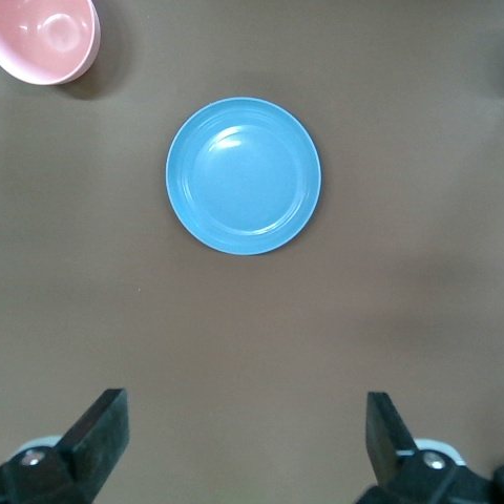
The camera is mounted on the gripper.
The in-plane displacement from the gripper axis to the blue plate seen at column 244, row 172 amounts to 2.9 cm left and 12.2 cm up.
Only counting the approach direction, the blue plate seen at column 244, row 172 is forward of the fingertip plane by 38.6 cm.
